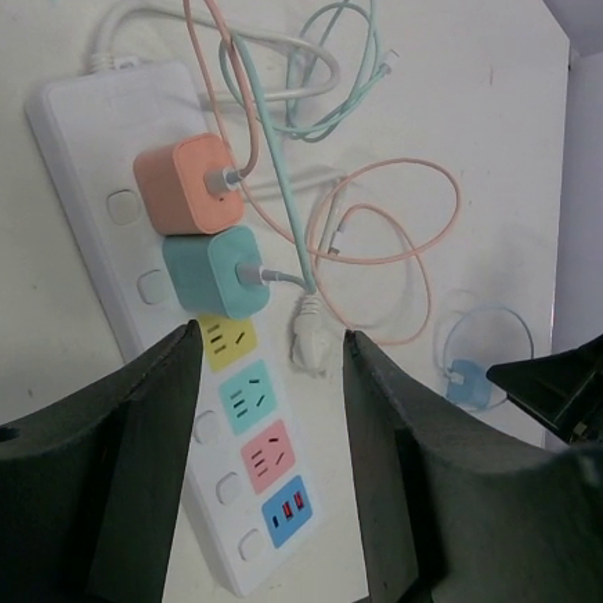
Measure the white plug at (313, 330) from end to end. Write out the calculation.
Actual span ≈ 5.5 cm
Edge pixels: (311, 374), (316, 295)
Apparent span = √((316 − 311)² + (374 − 295)²) = 79 px
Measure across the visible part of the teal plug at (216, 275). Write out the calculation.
Actual span ≈ 3.7 cm
Edge pixels: (210, 237), (223, 315)
Apparent span = √((223 − 210)² + (315 − 237)²) = 79 px
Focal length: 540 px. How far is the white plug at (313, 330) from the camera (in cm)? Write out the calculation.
Depth = focal length × actual span / apparent span = 540 × 5.5 / 79 = 37.6 cm
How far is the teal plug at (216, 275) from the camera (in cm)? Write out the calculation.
Depth = focal length × actual span / apparent span = 540 × 3.7 / 79 = 25.3 cm
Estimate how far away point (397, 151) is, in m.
0.476
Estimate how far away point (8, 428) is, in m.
0.079
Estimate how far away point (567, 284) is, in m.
0.818
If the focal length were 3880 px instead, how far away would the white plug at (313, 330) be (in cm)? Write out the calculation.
Depth = focal length × actual span / apparent span = 3880 × 5.5 / 79 = 270.1 cm
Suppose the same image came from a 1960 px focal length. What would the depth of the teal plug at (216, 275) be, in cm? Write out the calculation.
Depth = focal length × actual span / apparent span = 1960 × 3.7 / 79 = 91.8 cm
